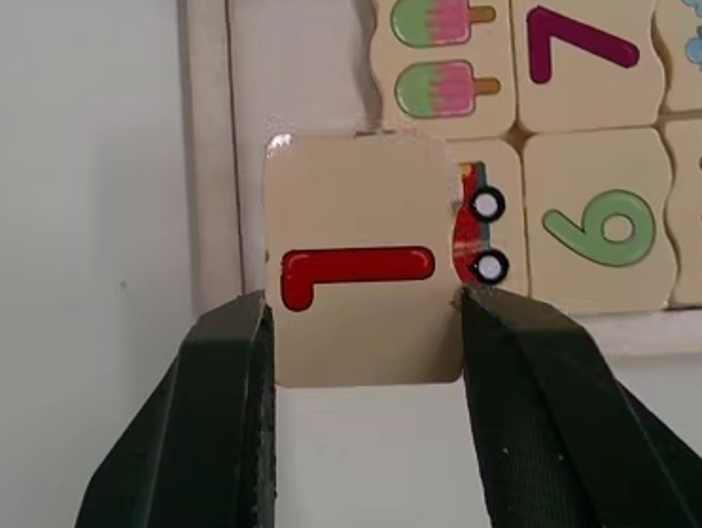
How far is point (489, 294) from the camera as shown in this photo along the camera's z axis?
0.314ft

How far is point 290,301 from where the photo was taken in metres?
0.098

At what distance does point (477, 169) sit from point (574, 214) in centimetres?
2.1

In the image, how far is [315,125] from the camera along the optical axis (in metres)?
0.148

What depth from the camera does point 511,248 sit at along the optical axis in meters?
0.149

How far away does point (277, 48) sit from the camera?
148mm

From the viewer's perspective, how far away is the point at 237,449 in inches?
2.54

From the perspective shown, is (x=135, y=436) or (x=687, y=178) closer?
(x=135, y=436)

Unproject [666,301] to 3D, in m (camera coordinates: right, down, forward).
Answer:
(0.061, 0.007, 0.150)

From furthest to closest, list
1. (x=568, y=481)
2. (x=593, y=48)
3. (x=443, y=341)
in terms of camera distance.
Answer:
(x=593, y=48), (x=443, y=341), (x=568, y=481)

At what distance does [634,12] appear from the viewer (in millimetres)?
147

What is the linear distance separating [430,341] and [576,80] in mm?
74

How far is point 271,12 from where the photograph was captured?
147mm

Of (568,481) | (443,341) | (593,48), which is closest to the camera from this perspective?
(568,481)

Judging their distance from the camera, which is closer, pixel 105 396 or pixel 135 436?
pixel 135 436

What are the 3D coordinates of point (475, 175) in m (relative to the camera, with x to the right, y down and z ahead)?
(0.024, -0.017, 0.148)

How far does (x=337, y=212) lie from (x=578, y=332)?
0.113 ft

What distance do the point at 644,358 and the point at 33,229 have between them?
126mm

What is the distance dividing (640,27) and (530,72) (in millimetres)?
23

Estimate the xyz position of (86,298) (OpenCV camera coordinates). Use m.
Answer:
(-0.055, 0.007, 0.151)

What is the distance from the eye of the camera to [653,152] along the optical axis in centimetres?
14.9

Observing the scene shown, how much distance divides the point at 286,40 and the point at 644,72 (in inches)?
2.77

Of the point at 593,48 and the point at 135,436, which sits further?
the point at 593,48
